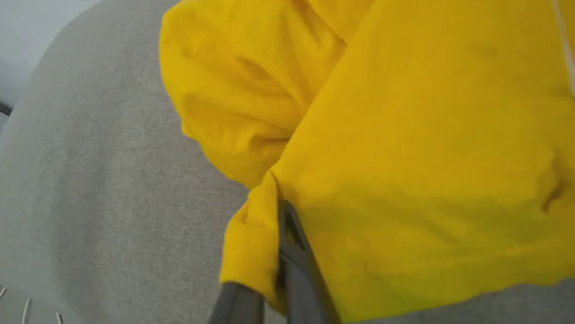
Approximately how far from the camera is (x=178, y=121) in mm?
216

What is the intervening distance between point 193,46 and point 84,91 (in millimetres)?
226

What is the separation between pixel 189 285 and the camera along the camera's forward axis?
178mm

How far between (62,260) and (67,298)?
3.5 centimetres

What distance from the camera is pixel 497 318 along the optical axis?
0.376 ft

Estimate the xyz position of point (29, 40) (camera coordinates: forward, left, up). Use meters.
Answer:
(0.802, 0.813, 0.386)

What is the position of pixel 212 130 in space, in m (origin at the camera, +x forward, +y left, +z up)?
(0.148, 0.041, 0.017)

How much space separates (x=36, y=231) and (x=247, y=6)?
0.32 metres

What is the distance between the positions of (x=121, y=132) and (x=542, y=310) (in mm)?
304

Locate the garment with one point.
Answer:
(420, 141)

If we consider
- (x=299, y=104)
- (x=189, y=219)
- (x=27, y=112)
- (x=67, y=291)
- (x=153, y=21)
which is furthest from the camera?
(x=27, y=112)

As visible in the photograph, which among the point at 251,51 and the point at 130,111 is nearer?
the point at 251,51

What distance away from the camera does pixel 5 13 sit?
70.4 cm

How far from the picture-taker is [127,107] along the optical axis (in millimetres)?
251

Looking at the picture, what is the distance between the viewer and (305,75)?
0.471 ft

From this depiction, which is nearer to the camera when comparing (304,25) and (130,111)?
(304,25)

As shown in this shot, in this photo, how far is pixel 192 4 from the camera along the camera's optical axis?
0.17 meters

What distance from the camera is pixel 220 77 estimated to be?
15.1 centimetres
